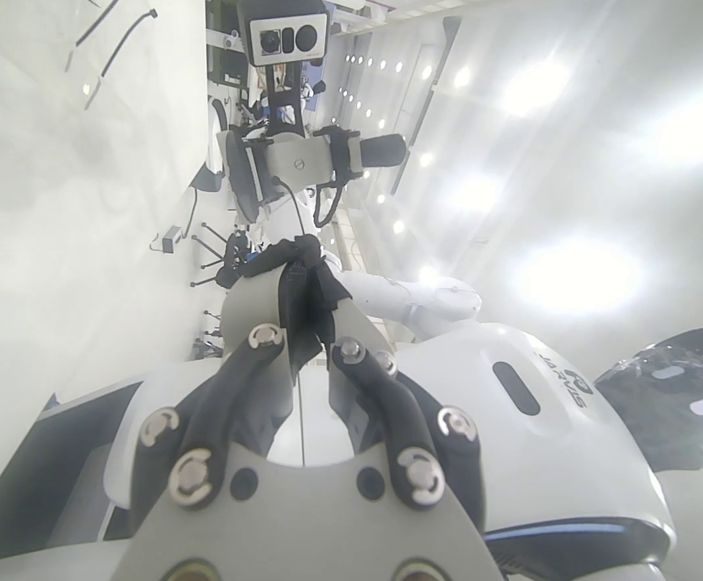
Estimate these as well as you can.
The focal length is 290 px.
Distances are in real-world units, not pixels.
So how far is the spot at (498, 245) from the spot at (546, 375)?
about 475.8 centimetres
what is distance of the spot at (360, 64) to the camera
about 567.9 centimetres
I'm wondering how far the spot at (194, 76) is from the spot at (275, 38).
about 36.9 centimetres
